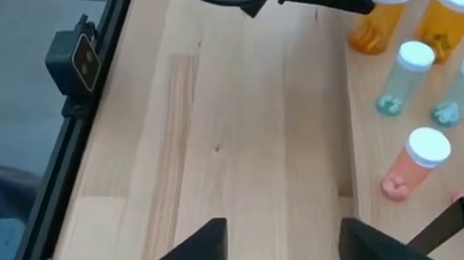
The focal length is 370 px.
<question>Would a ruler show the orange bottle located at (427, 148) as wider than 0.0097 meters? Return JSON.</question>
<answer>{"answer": true}</answer>
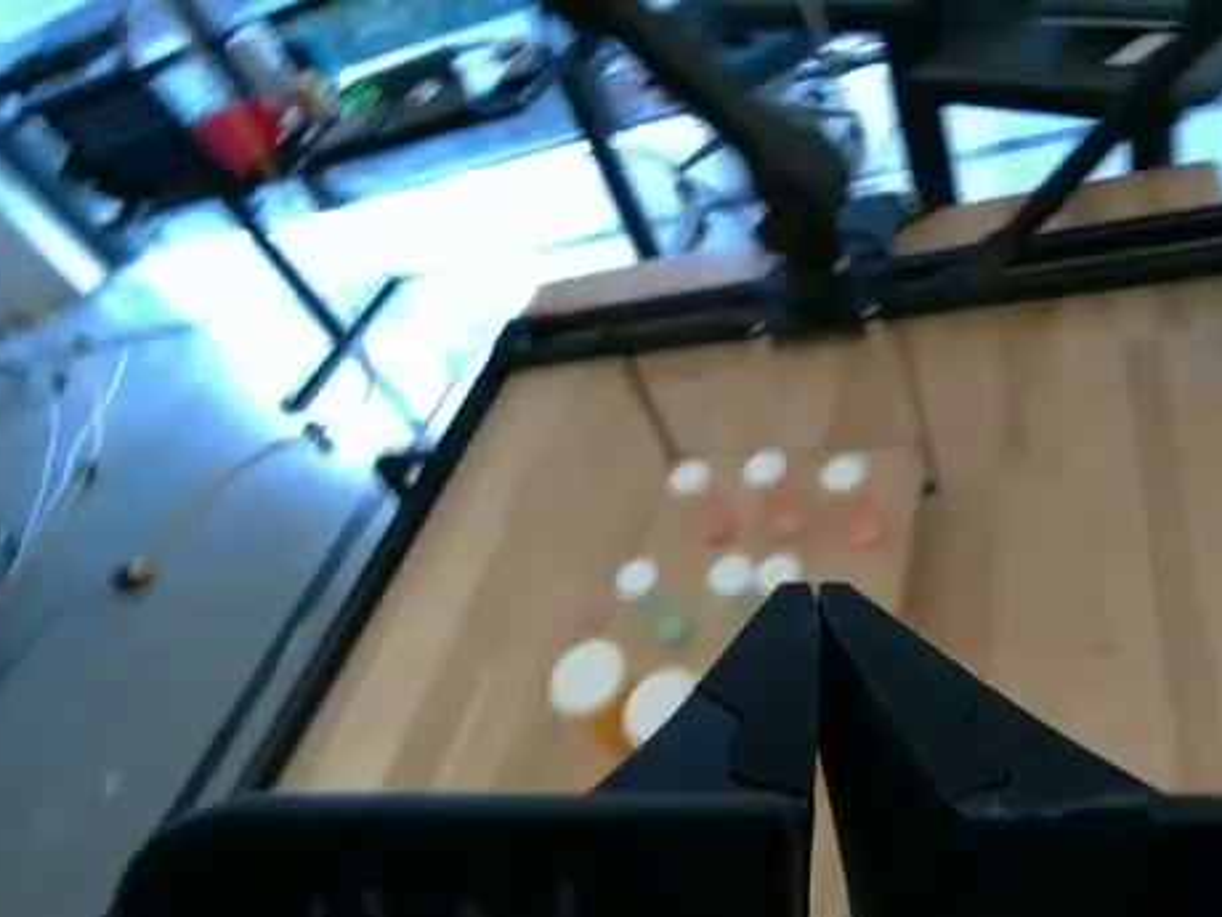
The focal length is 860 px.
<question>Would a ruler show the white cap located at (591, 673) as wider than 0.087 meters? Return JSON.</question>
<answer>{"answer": false}</answer>
